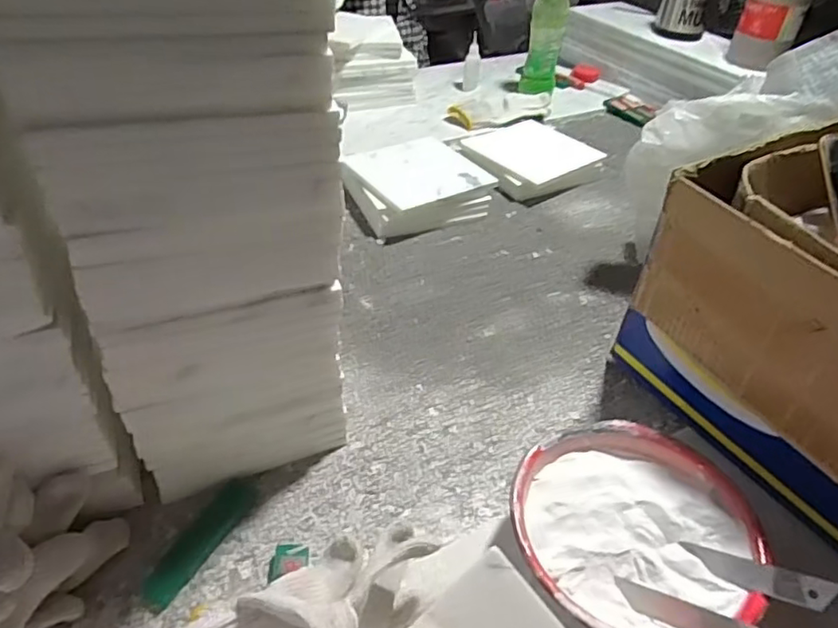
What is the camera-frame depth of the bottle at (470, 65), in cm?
111.2
